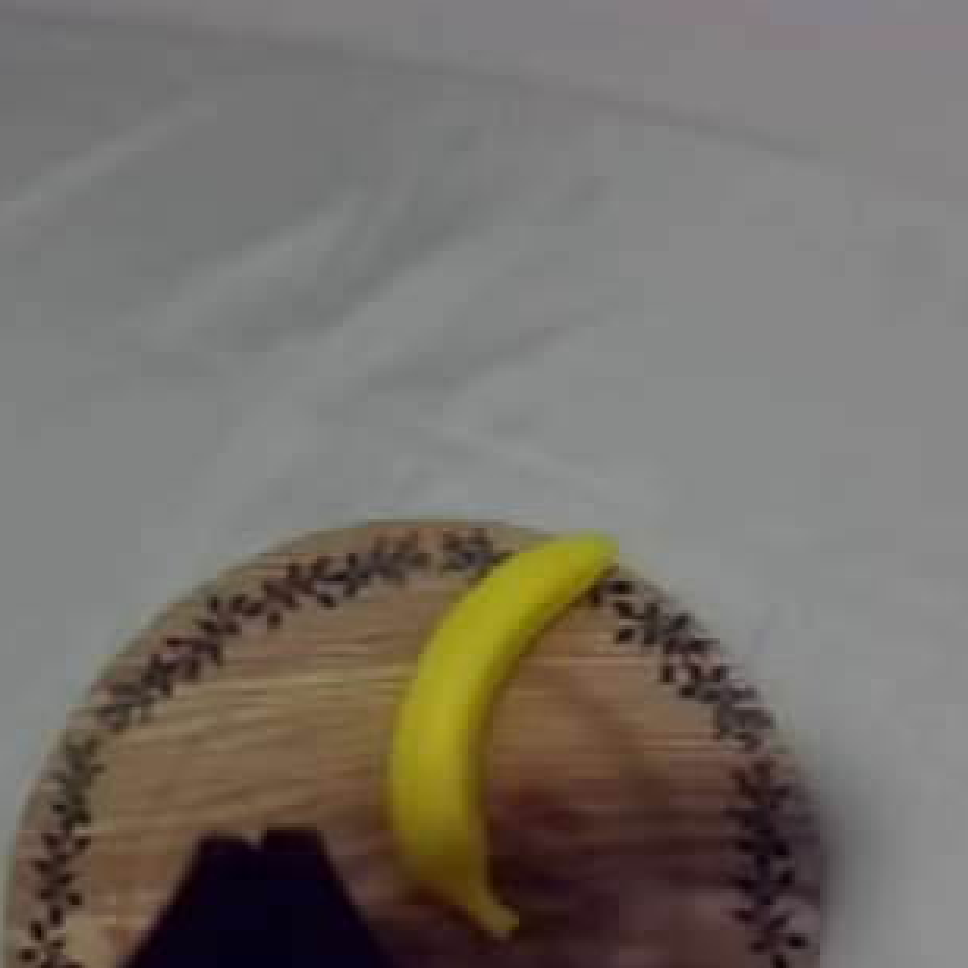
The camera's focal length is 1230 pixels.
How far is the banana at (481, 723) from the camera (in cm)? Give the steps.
True span ~ 12.6 cm
Endpoints: (437, 892), (528, 549)
Span in pixels = sqrt((528 - 437)**2 + (892 - 549)**2) = 355 px
Depth = focal length * true span / span in pixels = 1230 * 12.6 / 355 = 43.7 cm
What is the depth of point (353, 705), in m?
0.471
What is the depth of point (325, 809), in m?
0.457
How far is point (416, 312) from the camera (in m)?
0.537
